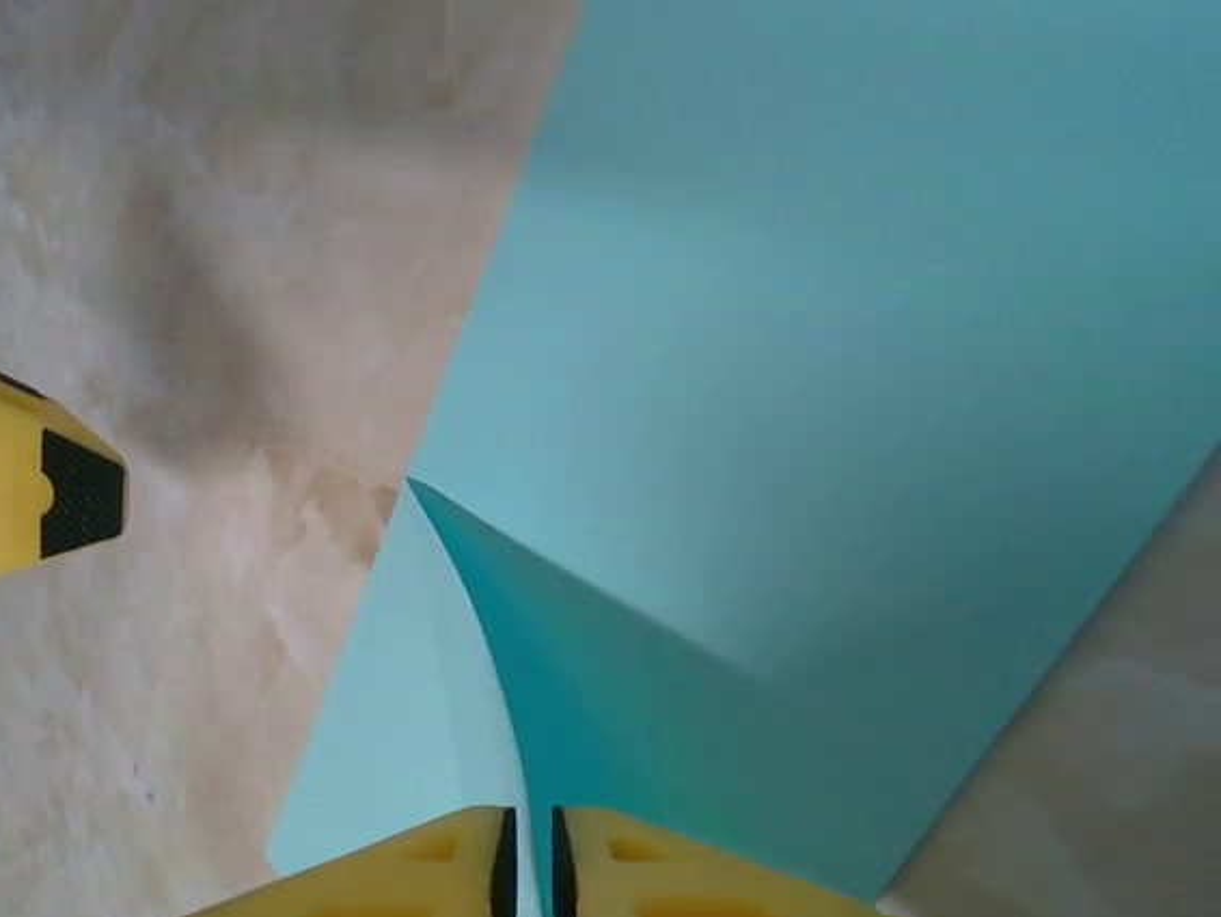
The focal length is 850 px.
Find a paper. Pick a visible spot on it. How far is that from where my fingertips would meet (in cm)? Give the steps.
Where the fingertips would meet: pixel (536, 847), depth ≈ 9.3 cm
Paper: pixel (829, 389), depth ≈ 9.8 cm
Ahead = object depth − fingertip depth = 9.8 − 9.3 = 0.5 cm
Right of the fingertips ≈ 3.4 cm
Down from the fingertips ≈ -5.1 cm
Straight-line distance = √(ahead² + right² + down²) = √(0.5² + 3.4² + (-5.1)²) = 6.1 cm
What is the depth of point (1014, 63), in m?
0.085
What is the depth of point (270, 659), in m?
0.177
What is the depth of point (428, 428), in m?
0.144
